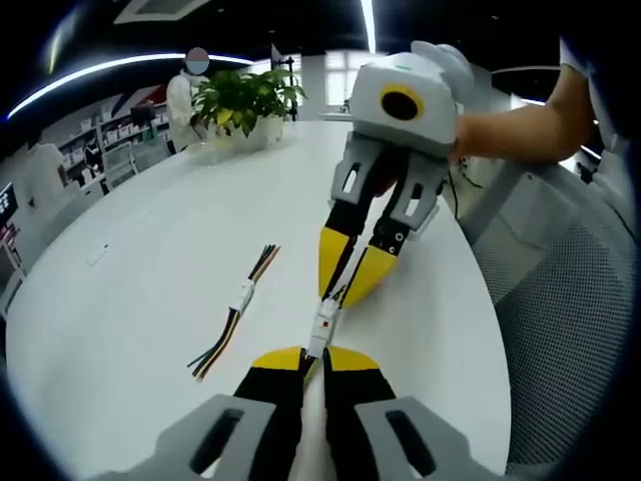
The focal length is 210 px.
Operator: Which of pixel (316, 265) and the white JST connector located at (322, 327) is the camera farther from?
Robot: pixel (316, 265)
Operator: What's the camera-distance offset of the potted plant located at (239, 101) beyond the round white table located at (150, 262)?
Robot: 11.0 in
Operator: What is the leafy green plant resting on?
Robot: The white table
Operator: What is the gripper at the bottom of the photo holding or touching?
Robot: It is holding a white connector with wires between its yellow-tipped fingers.
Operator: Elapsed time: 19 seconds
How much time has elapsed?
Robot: The elapsed time is 19 seconds.
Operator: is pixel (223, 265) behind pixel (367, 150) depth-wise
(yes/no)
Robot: yes
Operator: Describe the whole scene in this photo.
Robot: Two grippers with yellow and black fingertips meet over a white table, working on a white connector with wires. Another wired connector lies on the table to the left, and a leafy green plant stands toward the back. Behind the table is a room with shelves, bright ceiling lights and a person in light clothing.
